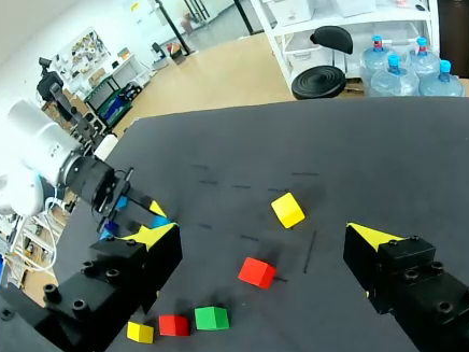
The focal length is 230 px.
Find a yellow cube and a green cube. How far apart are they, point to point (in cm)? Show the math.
Yellow cube: pixel (288, 211), depth ≈ 27.8 cm
Green cube: pixel (212, 319), depth ≈ 20.7 cm
Offset in the image plane ≈ 15.4 cm
Depth offset = 27.8 - 20.7 = 7.1 cm
Straight-line distance = √(offset in the image plane² + depth offset²) = √(15.4² + 7.1²) = 17.0 cm
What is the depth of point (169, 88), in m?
3.247
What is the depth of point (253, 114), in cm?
50.2
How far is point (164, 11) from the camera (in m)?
3.459
